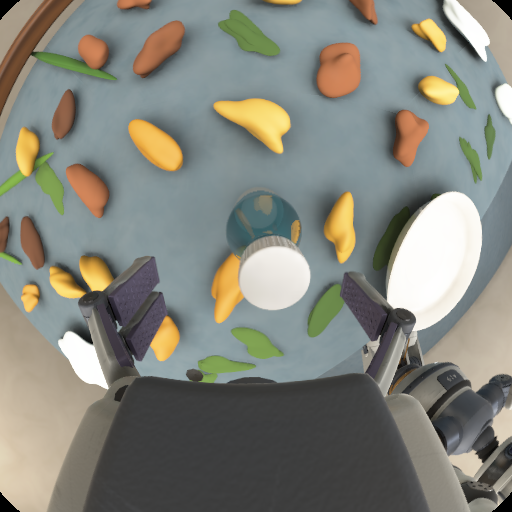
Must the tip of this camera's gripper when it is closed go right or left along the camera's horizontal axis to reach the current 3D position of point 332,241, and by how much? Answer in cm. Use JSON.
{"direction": "right", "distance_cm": 10.7}

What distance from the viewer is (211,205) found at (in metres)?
0.267

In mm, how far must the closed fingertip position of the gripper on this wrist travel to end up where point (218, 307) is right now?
161

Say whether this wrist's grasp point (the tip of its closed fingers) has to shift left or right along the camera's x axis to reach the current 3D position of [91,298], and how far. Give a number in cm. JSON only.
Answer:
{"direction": "left", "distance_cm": 7.0}

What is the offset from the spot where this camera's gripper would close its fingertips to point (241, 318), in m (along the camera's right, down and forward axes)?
(-0.021, 0.084, 0.204)

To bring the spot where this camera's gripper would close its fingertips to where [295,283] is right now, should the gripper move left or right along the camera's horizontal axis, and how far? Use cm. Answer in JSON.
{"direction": "right", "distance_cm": 2.1}

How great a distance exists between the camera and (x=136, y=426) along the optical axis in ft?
0.044

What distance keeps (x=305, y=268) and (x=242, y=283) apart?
0.029 meters

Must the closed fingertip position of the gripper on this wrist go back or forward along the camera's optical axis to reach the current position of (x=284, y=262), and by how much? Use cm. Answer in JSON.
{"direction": "back", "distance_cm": 3.9}

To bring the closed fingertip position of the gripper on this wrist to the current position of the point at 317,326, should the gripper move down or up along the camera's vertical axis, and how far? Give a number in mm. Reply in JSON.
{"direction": "down", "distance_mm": 103}

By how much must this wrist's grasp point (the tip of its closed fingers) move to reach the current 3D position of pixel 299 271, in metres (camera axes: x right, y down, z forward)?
(0.023, -0.012, -0.038)

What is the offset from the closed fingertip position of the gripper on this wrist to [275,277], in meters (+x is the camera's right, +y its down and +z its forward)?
(0.012, -0.010, -0.037)

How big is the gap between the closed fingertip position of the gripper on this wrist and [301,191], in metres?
0.179

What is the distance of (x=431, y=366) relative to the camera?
1.341 feet

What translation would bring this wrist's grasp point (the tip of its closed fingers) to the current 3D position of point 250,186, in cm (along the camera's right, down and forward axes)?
(-0.4, -10.9, 12.8)

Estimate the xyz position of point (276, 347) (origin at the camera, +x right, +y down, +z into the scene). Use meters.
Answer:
(0.038, 0.170, 0.364)

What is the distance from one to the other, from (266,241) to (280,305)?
3.2cm

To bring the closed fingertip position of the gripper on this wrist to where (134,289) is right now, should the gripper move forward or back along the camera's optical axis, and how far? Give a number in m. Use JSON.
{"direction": "back", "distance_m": 0.035}

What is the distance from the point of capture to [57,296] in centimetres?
32.0

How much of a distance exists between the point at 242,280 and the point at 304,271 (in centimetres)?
2.9
